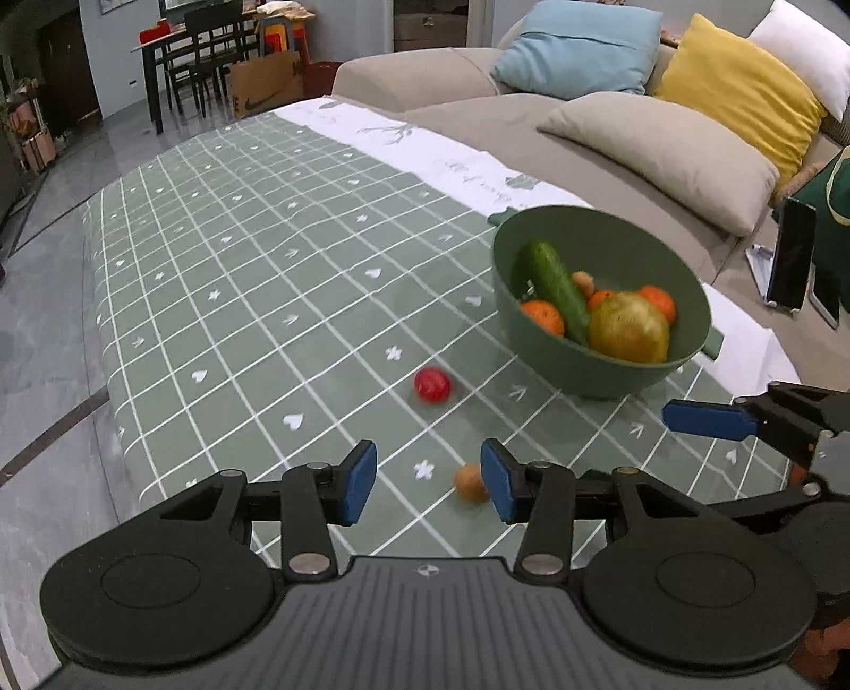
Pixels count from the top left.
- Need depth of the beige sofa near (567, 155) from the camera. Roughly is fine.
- 61 cm
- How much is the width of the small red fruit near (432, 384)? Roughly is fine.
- 3 cm
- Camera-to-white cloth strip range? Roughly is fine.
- 62 cm
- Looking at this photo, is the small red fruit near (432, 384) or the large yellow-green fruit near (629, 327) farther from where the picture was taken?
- the small red fruit
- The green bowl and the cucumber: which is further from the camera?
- the cucumber
